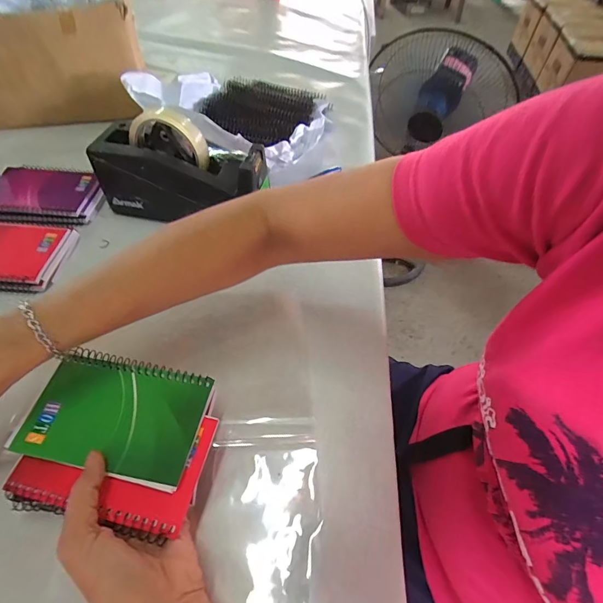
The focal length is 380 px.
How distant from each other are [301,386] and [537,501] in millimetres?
197

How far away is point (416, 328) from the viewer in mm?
1322

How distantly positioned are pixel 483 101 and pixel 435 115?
119 mm

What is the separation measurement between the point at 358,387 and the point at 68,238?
1.234 ft

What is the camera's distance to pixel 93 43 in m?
0.522

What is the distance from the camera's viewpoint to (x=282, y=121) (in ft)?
1.816

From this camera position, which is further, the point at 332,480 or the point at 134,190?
the point at 134,190

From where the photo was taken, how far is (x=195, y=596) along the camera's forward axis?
223mm

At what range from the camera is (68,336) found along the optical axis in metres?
0.264

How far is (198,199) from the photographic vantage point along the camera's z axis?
1.467 feet

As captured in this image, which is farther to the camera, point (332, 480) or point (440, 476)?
point (440, 476)

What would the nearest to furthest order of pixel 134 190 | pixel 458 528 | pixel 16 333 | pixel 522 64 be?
1. pixel 16 333
2. pixel 458 528
3. pixel 134 190
4. pixel 522 64

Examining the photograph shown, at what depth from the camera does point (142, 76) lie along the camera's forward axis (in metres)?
0.542

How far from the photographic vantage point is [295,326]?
0.397 meters

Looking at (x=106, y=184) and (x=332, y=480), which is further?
(x=106, y=184)

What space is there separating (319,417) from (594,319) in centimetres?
21.9

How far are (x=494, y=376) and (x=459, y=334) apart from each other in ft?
3.526

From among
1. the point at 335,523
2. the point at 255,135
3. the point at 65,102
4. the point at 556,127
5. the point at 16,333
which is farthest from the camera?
the point at 65,102

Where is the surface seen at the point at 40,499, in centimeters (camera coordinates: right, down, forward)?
(-17.9, 13.6, 25.8)

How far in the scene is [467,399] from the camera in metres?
0.417

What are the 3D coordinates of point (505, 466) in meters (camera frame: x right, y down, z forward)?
(0.151, 0.122, 0.279)

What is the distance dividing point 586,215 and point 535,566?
0.230 metres

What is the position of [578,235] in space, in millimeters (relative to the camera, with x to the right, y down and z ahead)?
(142, -34, 193)
